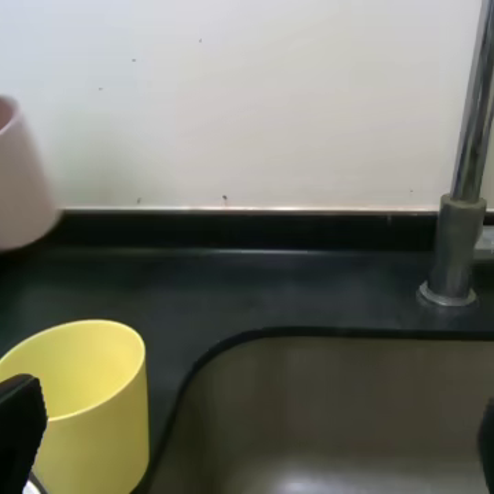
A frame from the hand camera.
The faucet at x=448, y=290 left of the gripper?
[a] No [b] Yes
[a]

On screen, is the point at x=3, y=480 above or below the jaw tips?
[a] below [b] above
[a]

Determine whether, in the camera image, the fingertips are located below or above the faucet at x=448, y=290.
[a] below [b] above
[a]

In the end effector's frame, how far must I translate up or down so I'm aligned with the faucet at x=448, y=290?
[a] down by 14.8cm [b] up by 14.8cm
[a]

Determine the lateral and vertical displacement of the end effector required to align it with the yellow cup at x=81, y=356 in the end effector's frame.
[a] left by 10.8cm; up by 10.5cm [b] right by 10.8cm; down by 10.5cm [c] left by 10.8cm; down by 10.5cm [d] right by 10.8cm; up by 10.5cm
[c]

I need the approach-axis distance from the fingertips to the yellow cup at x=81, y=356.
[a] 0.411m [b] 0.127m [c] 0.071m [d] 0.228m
[b]

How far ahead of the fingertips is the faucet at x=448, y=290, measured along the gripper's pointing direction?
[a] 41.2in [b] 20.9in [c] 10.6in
[c]

